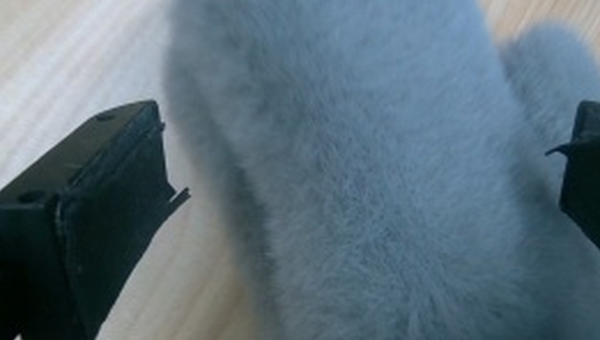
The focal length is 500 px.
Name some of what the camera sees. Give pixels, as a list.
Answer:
- grey mitten (385, 173)

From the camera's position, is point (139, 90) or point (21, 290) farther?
point (139, 90)

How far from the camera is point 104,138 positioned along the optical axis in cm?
8.4

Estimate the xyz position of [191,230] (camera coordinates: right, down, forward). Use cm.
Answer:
(-3.1, 1.8, 15.0)

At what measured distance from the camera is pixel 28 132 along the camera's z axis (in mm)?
154

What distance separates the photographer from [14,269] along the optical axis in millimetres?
70

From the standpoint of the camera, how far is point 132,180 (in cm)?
8.8

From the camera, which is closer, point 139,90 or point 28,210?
point 28,210

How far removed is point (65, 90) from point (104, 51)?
1.7cm

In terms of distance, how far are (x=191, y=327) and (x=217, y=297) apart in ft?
0.03

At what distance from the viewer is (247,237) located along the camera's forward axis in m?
0.15

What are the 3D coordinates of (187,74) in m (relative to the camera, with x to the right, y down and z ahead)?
(-0.035, -0.030, 0.158)

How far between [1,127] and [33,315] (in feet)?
0.34

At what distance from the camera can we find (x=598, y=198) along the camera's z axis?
0.09 metres

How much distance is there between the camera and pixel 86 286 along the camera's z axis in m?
0.07

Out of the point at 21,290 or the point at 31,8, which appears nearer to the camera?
the point at 21,290

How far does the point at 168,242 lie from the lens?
149 mm

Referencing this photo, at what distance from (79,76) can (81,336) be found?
11.0 centimetres
